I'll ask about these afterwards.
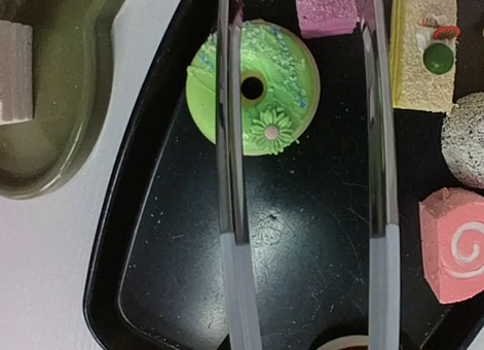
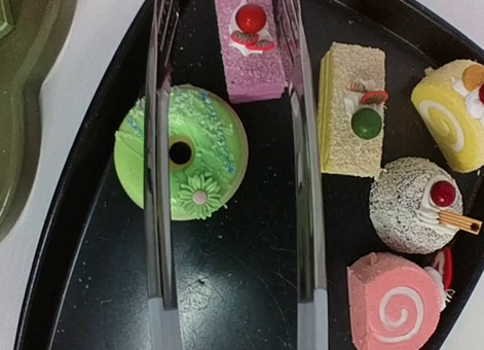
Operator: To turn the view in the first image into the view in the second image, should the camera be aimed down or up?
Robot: up
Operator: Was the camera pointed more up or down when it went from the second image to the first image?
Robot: down
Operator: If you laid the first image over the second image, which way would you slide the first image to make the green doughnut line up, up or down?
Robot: down
